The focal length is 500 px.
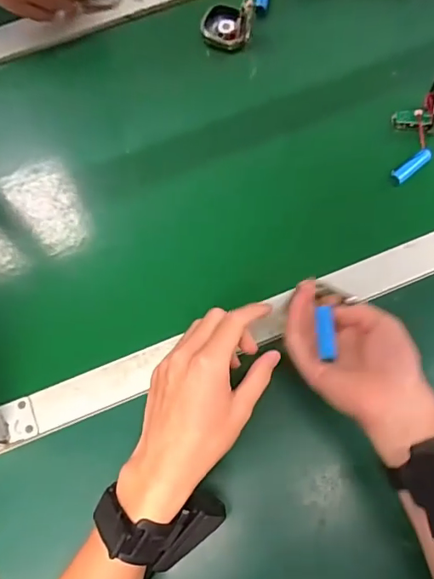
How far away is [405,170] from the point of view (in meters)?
0.55

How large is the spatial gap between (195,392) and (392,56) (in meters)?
0.51

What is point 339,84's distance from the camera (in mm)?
632

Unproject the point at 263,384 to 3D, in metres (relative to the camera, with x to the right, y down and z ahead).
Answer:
(0.035, 0.072, 0.367)

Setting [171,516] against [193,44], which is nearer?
[171,516]

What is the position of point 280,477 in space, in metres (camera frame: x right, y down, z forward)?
(0.064, 0.190, 0.480)

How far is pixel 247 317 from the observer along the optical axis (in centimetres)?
36.6

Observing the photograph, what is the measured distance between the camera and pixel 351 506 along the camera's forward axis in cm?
45.6

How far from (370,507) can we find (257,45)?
553 millimetres

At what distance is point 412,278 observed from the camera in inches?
19.93

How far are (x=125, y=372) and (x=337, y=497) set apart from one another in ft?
0.80

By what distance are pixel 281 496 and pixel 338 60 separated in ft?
1.69

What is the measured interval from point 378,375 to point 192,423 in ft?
0.47

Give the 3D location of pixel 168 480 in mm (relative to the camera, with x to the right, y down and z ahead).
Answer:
(-34, 132, 332)

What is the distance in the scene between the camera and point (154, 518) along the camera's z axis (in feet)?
1.09

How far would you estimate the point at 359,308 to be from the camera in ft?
1.35

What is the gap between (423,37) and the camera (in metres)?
0.64

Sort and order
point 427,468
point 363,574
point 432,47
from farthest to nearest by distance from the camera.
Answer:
point 432,47
point 363,574
point 427,468

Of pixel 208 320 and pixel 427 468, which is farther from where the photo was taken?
pixel 208 320

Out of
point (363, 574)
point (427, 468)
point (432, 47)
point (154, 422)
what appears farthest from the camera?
point (432, 47)

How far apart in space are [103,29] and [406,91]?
380 millimetres

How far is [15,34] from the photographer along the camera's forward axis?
678 millimetres

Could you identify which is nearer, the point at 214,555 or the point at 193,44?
the point at 214,555
